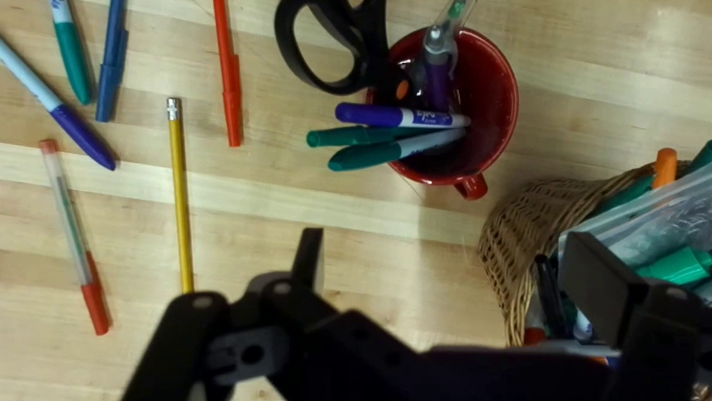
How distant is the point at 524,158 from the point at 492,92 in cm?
9.3

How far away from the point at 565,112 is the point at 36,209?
40.4 cm

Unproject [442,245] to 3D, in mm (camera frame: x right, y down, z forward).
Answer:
(71, 37, 354)

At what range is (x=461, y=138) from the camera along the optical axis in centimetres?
31.4

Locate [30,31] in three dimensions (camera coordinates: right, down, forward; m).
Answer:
(-0.218, -0.114, 0.298)

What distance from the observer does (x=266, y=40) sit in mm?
311

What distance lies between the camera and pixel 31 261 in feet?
1.086

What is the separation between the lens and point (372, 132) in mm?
232

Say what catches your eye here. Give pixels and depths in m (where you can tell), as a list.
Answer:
- clear-and-purple pen (439, 82)
- purple-capped marker (370, 114): 0.226 m

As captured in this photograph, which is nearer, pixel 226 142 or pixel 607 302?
pixel 607 302

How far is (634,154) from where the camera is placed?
0.352 m

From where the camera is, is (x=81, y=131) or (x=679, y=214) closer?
(x=679, y=214)

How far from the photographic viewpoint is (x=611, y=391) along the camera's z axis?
0.073 m

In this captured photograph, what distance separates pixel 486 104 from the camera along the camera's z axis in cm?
28.6

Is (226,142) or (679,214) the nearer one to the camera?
(679,214)

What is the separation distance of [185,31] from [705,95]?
40.4 cm

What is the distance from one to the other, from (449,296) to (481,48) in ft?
0.668

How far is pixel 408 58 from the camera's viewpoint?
24.4cm
